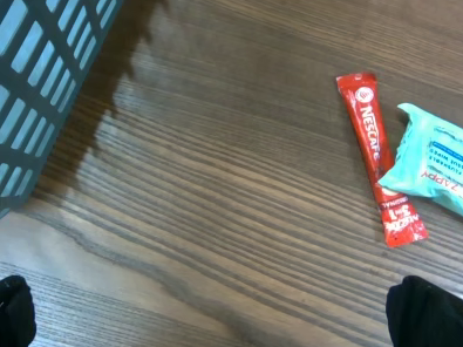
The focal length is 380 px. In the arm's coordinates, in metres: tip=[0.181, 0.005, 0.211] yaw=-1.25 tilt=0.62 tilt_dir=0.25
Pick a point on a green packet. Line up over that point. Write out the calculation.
Green packet: pixel (454, 168)
Going straight down, the gripper lands at: (201, 244)
Error right in the picture ≈ 0.203 m
Error up in the picture ≈ 0.063 m
Picture right, in the arm's axes = (cos(yaw), sin(yaw)) = (cos(-1.25), sin(-1.25)) = (0.315, -0.949)
Picture up, in the arm's axes = (-sin(yaw), cos(yaw)) = (0.949, 0.315)
Move = error right · picture right + error up · picture up = 0.203 · (0.315, -0.949) + 0.063 · (0.949, 0.315) = (0.124, -0.173) m
New position = tip + move = (0.181, 0.005) + (0.124, -0.173) = (0.305, -0.168) m
Length of the move = √(0.124² + (-0.173)²) = 0.213 m
Lined up before moving (within 0.02 m)? 0.213 ≥ 0.02, so no
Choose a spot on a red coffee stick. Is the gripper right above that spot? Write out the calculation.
Red coffee stick: pixel (358, 84)
Going straight down, the gripper lands at: (201, 244)
Error right in the picture ≈ 0.136 m
Error up in the picture ≈ 0.139 m
Picture right, in the arm's axes = (cos(yaw), sin(yaw)) = (cos(-1.25), sin(-1.25)) = (0.315, -0.949)
Picture up, in the arm's axes = (-sin(yaw), cos(yaw)) = (0.949, 0.315)
Move = error right · picture right + error up · picture up = 0.136 · (0.315, -0.949) + 0.139 · (0.949, 0.315) = (0.175, -0.085) m
New position = tip + move = (0.181, 0.005) + (0.175, -0.085) = (0.356, -0.080) m
Length of the move = √(0.175² + (-0.085)²) = 0.195 m
Lined up (within 0.02 m)? 0.195 ≥ 0.02, so no
